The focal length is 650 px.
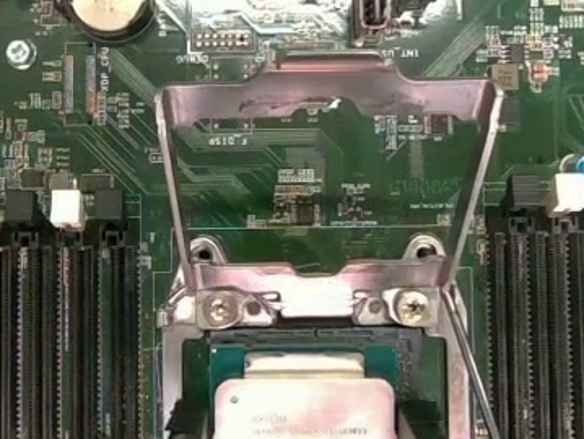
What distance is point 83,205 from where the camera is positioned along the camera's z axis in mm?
148

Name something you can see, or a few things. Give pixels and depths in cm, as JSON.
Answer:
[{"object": "cpu cover", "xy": [332, 101], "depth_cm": 16.2}]

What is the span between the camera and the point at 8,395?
6.27 inches

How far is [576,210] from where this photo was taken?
0.15 metres

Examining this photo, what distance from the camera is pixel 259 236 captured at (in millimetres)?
163

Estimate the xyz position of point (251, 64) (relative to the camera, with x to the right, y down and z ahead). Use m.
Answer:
(-0.010, -0.040, 0.163)

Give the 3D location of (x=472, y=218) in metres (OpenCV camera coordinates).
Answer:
(0.046, 0.000, 0.166)

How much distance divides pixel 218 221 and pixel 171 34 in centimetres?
4.9

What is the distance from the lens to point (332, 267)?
164 mm

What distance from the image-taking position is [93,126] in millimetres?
161

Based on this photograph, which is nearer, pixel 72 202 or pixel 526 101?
pixel 72 202

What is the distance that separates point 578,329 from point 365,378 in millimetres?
55

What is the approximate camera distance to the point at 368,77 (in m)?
0.16

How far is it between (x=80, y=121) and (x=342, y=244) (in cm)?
7.3

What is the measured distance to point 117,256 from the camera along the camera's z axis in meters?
0.16

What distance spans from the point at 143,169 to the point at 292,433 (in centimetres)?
7.3
